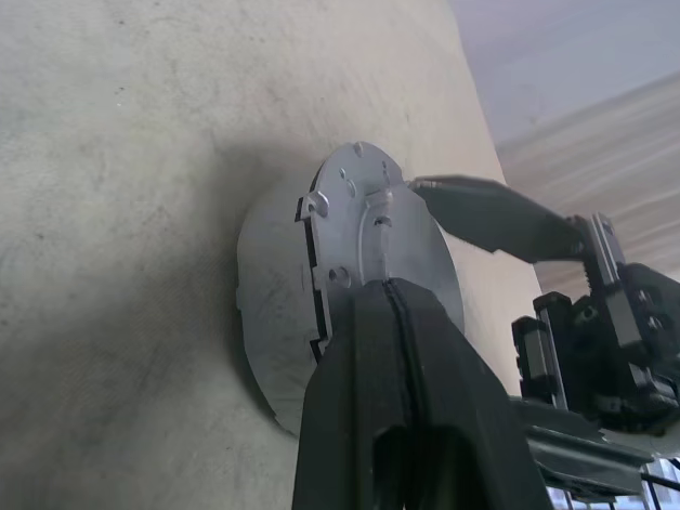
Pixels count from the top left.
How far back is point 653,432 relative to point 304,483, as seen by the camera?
7.3 centimeters

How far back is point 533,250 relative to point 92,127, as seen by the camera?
6.3 centimeters

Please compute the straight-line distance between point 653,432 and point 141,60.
19.0 centimeters

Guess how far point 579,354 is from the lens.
14.6 centimeters

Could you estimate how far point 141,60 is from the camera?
12.1 centimeters

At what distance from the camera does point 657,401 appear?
12.6 centimeters

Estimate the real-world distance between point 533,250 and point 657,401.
6.5 centimeters

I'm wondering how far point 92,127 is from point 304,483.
9.7 centimeters

